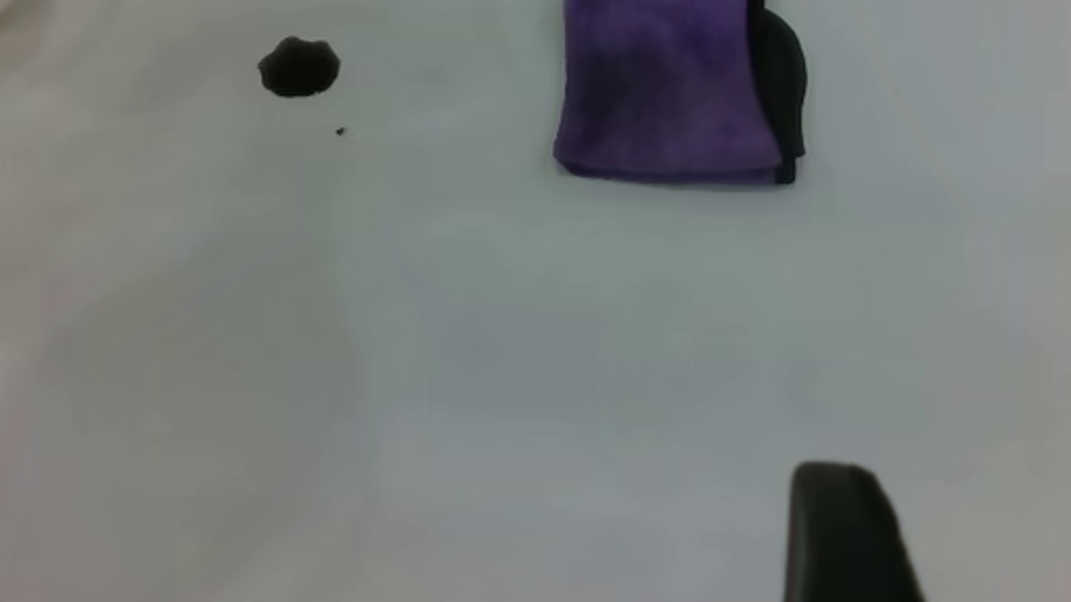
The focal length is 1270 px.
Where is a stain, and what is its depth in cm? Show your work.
Position in the image: (300, 67)
Edges: (258, 66), (339, 66)
Apparent size = 339 - 258 = 81 px
Real size: about 4.0 cm
Depth = focal length * real size / apparent size = 1270 * 4.0 / 81 = 62.7 cm
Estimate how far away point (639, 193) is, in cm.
55.9
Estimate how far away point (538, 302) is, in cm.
53.5
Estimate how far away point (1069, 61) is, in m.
0.575
